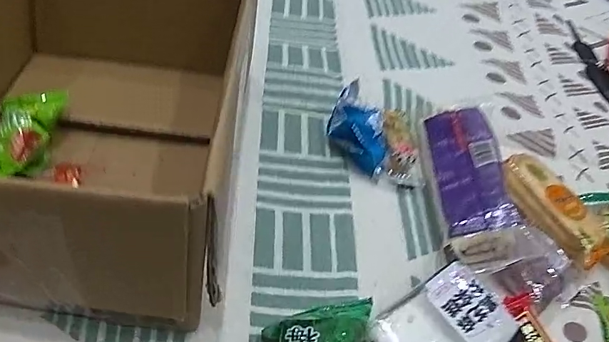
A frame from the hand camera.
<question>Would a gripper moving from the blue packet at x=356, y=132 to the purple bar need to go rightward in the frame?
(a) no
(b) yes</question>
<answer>b</answer>
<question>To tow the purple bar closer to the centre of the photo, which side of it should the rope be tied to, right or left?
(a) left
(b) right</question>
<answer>a</answer>
